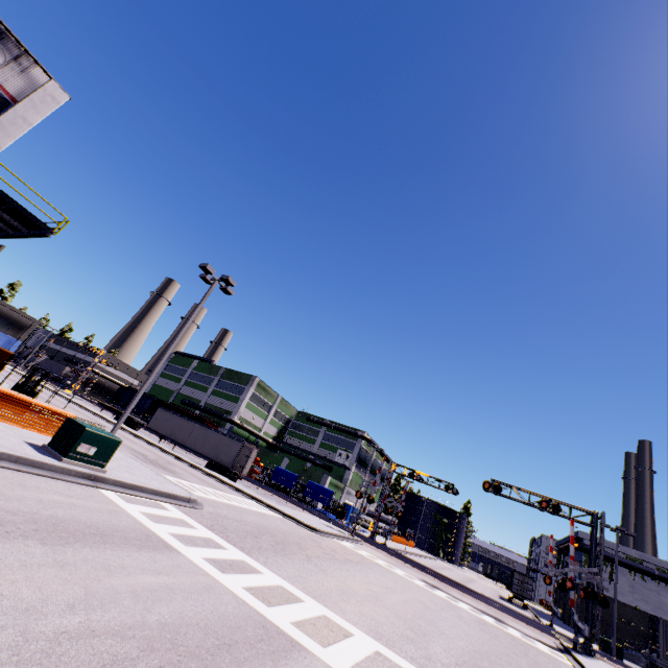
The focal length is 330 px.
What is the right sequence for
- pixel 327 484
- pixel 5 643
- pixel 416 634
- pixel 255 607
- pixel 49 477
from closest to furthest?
pixel 5 643 < pixel 255 607 < pixel 49 477 < pixel 416 634 < pixel 327 484

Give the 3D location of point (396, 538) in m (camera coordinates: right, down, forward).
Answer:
(10.63, 34.92, 57.16)

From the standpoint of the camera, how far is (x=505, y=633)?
17719 mm

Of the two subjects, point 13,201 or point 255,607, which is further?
point 13,201

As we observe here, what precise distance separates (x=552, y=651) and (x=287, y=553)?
17.7 meters

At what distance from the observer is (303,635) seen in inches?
257

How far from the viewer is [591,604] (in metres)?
22.7

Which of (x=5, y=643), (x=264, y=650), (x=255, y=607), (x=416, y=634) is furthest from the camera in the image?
(x=416, y=634)

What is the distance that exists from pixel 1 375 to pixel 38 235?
94.5 ft

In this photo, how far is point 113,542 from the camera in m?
6.81

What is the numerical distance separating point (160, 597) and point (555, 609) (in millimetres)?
39943

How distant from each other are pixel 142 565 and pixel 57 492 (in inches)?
145

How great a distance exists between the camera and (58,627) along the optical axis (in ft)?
12.6

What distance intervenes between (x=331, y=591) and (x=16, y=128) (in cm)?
2494

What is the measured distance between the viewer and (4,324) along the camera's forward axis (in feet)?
243

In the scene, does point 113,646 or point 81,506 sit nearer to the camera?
point 113,646

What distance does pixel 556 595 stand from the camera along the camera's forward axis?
54.0m

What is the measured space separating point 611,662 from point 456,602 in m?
13.7

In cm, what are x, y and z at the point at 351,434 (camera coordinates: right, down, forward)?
(320, 1873, 6212)

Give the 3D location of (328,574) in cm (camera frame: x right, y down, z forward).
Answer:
(-22, 905, 1257)

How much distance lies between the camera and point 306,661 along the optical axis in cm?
562

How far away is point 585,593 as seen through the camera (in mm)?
22047
